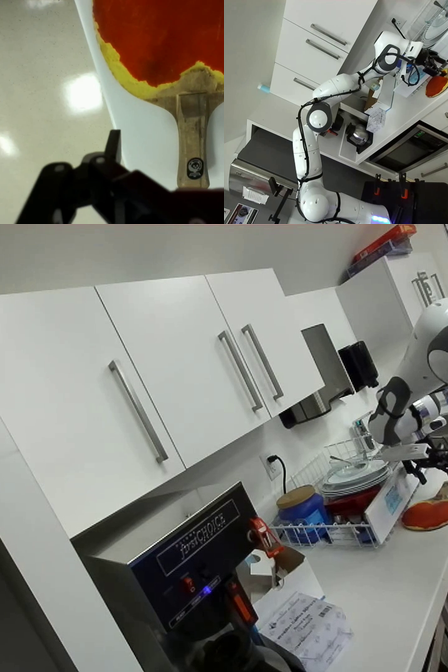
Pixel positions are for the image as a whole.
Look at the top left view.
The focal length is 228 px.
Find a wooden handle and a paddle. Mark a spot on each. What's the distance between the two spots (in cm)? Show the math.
Wooden handle: pixel (193, 140), depth ≈ 20.0 cm
Paddle: pixel (187, 56), depth ≈ 18.0 cm
Difference in the image plane ≈ 7.0 cm
Depth difference = 20.0 − 18.0 = 2.0 cm
Distance = √(difference in the image plane² + depth difference²) = √(7.0² + 2.0²) = 7.3 cm
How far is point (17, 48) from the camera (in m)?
1.06
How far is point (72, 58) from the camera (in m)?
1.08
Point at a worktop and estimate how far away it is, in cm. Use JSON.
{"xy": [149, 133], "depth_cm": 21.5}
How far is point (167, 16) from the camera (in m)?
0.17
